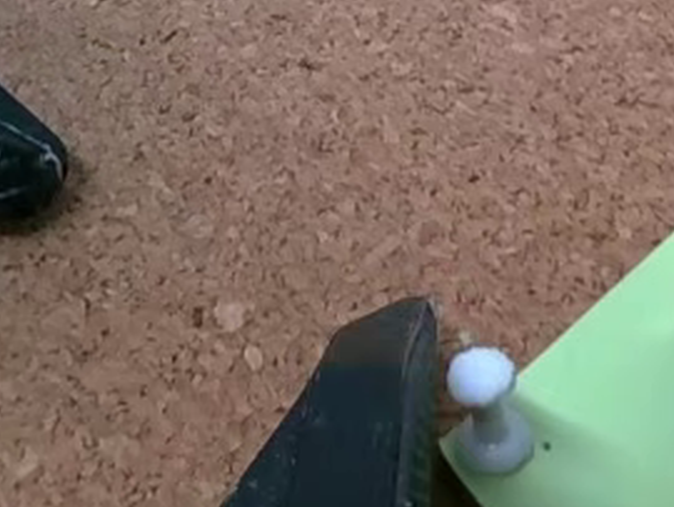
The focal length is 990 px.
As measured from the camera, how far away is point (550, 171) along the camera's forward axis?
122 millimetres

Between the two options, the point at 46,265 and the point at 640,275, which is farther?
the point at 46,265

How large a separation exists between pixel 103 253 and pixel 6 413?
0.023m

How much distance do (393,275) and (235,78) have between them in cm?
4.5

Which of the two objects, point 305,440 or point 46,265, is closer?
point 305,440

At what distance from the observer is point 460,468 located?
0.099m

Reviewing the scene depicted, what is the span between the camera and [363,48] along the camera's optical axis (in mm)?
144

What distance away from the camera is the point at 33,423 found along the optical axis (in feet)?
0.378

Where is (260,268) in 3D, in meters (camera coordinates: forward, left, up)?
(0.122, 0.009, -0.002)

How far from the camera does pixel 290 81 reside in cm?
14.3

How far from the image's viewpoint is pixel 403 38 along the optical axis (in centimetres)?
14.3

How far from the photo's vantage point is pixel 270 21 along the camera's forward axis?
0.499 feet

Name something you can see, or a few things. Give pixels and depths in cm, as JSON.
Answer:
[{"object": "white pushpin", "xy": [485, 400], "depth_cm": 8.9}]

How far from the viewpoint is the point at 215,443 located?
108 millimetres

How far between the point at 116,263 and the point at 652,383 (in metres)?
0.067

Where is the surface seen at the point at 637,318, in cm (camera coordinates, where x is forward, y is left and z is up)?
(10.6, -3.3, -0.7)

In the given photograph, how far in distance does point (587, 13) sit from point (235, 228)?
5.9 cm

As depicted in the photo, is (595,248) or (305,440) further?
(595,248)
